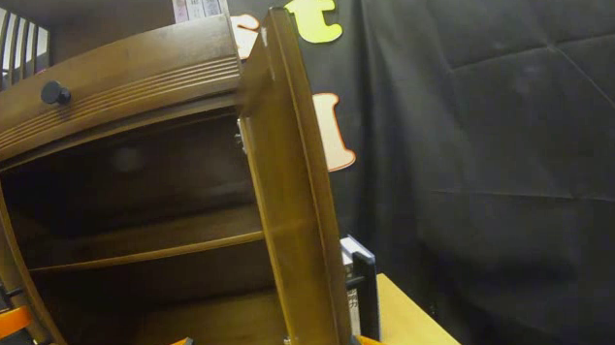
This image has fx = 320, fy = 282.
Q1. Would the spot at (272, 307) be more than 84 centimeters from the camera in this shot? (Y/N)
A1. N

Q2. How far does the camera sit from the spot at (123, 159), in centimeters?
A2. It's roughly 65.5 centimeters from the lens.

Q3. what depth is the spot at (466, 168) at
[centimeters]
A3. Approximately 71.6 centimeters.

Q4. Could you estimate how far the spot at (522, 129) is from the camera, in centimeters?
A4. The depth is 54.0 centimeters.

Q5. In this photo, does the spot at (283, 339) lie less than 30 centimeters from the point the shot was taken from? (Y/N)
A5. N

